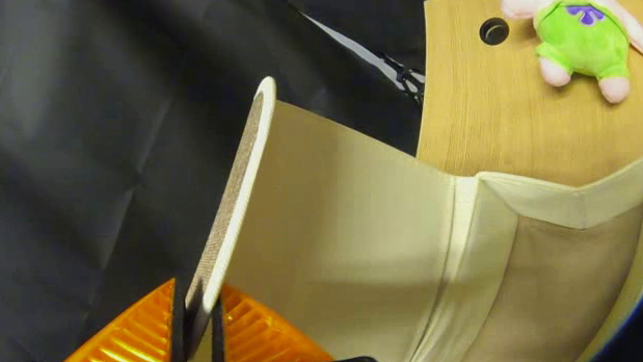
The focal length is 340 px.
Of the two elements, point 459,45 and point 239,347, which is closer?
point 239,347

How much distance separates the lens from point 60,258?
0.549 m

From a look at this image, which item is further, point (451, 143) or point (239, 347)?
point (451, 143)

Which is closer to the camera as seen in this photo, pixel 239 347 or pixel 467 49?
pixel 239 347

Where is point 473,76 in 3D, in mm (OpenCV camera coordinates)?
(257, -171, 486)

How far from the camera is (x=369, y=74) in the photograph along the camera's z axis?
96.5 centimetres

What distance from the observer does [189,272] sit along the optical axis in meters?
0.698

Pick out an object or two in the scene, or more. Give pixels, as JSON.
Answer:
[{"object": "wooden table", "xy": [519, 106]}, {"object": "storage box lid", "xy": [235, 200]}, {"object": "cream storage box", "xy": [519, 273]}]

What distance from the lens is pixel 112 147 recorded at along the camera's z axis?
602mm

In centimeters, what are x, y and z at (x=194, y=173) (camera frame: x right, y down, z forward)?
(-26.8, -1.7, 68.9)

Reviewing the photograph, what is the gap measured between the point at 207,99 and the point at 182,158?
16.4 cm

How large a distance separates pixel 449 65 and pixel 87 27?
73.9 cm

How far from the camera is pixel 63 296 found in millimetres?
552

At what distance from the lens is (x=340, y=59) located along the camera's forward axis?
0.896 metres

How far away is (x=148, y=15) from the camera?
0.623m

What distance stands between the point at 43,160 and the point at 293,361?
71.6 cm

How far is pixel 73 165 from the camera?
0.563 m

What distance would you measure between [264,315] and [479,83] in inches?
19.72
